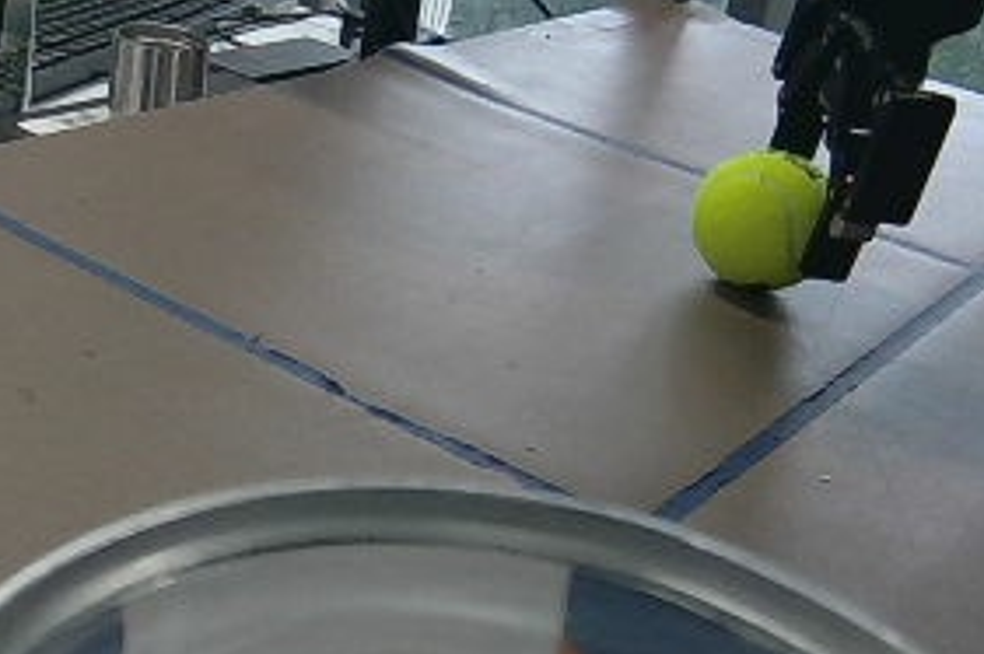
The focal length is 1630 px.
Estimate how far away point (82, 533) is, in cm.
51.3
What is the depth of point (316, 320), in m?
0.683
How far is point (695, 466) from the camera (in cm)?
61.1
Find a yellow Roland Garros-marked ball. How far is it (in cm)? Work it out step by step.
Pixel: (754, 211)
Opposite edges: (759, 152), (759, 288)
Size in pixels = 288 - 152 = 136 px
True size ~ 6.3 cm
Depth = focal length * true size / size in pixels = 1630 * 6.3 / 136 = 75.5 cm
